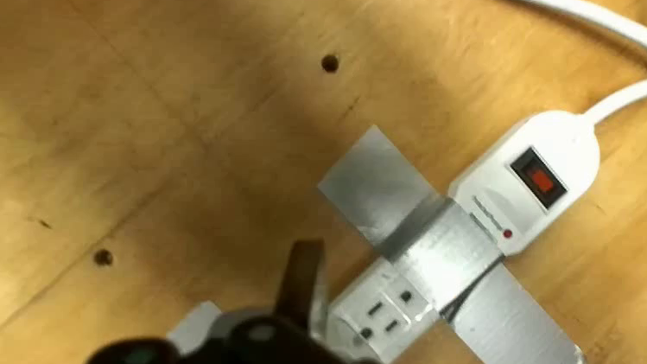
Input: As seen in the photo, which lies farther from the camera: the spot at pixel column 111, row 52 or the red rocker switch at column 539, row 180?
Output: the spot at pixel column 111, row 52
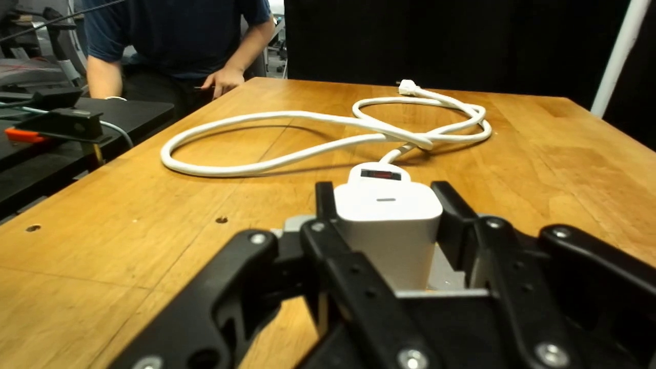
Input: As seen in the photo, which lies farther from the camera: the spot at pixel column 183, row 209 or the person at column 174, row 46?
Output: the person at column 174, row 46
